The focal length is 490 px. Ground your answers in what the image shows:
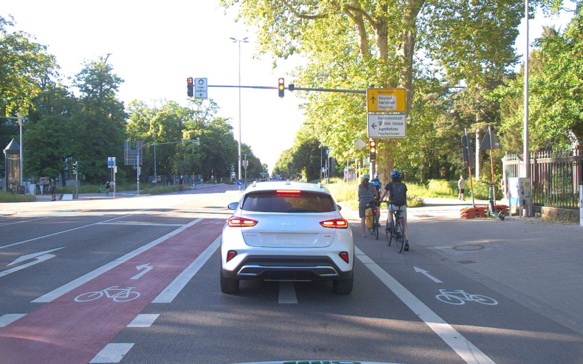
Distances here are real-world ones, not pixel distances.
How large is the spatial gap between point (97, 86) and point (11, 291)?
6089 centimetres

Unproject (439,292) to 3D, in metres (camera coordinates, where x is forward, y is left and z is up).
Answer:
(6.93, -2.03, -1.53)

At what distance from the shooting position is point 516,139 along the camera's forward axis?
48.4 m

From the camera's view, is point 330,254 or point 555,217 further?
point 555,217

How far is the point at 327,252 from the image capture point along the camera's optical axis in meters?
6.11

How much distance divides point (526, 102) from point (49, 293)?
17201 millimetres

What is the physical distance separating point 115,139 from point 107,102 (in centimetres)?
515

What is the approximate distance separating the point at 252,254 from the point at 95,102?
2412 inches

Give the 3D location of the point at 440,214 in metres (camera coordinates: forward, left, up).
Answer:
(19.40, -5.71, -1.32)

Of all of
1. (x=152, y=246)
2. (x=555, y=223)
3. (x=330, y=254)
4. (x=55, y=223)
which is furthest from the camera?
(x=55, y=223)

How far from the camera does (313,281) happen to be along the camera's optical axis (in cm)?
617

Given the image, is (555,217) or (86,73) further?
(86,73)

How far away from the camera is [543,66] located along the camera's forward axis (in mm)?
16845

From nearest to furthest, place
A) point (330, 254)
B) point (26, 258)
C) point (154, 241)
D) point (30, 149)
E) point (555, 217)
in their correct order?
point (330, 254) < point (26, 258) < point (154, 241) < point (555, 217) < point (30, 149)

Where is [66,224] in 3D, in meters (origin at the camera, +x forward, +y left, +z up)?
(16.72, 7.83, -1.46)

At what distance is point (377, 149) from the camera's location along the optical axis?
2606 cm

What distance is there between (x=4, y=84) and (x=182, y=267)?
56.9ft

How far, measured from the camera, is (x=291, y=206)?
6.22 metres

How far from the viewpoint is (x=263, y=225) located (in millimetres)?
6134

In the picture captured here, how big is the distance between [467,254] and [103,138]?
6144 centimetres

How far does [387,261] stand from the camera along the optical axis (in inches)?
374

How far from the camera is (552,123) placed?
16183 mm

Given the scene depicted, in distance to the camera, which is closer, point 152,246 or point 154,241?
point 152,246
